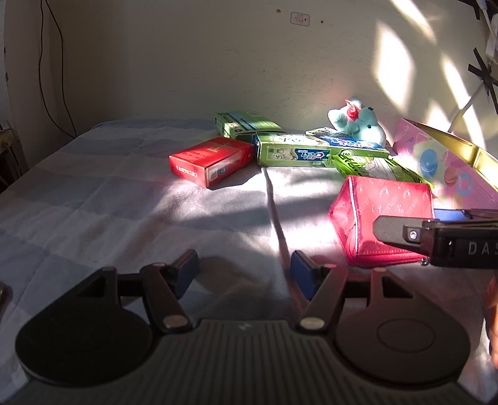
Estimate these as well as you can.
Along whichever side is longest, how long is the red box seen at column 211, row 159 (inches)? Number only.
3.7
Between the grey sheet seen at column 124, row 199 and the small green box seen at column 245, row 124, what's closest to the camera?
grey sheet
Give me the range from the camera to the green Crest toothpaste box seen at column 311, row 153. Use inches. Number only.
10.8
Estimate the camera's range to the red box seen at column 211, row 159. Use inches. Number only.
9.3
